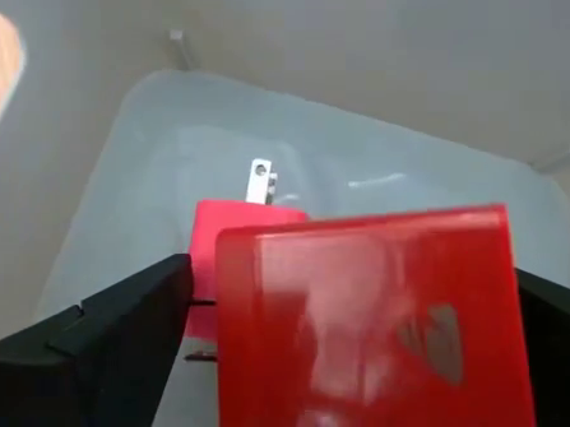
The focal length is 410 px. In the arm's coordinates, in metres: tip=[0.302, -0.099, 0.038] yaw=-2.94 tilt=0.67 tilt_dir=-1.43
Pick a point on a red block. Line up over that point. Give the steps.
Red block: at (370, 320)
Where the gripper would land: (326, 270)
Error right in the image ≈ 0.001 m
Error up in the image ≈ -0.014 m
Image right, in the arm's axes = (cos(yaw), sin(yaw)) = (cos(-2.94), sin(-2.94)) = (-0.980, -0.200)
Image up, in the arm's axes = (-sin(yaw), cos(yaw)) = (0.200, -0.980)
Move = error right × image right + error up × image up = 0.001 × (-0.980, -0.200) + (-0.014) × (0.200, -0.980) = (-0.004, 0.014) m
Target = tip + move = (0.302, -0.099) + (-0.004, 0.014) = (0.298, -0.085) m
Length of the move = √((-0.004)² + 0.014²) = 0.015 m
Lined up to begin with (within 0.02 m)? 0.015 < 0.02, so yes
